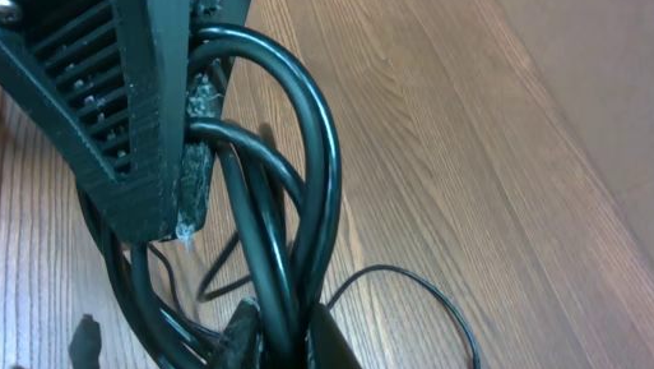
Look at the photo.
Pixel (x=570, y=259) has a depth from the camera of 0.516 m.
Measured from the camera, pixel (x=469, y=15) is 0.682 m away.
Pixel (x=469, y=15) and pixel (x=15, y=64) sit about 0.710 m from each other.
The image puts pixel (x=4, y=340) at a depth of 0.330 m.
The distance between the lens and pixel (x=477, y=13) is 0.691 m.
Weighing pixel (x=355, y=319) against pixel (x=15, y=64) for camera distance, the nearer is pixel (x=15, y=64).
Pixel (x=4, y=340) and pixel (x=437, y=30) sit about 0.656 m from each other.
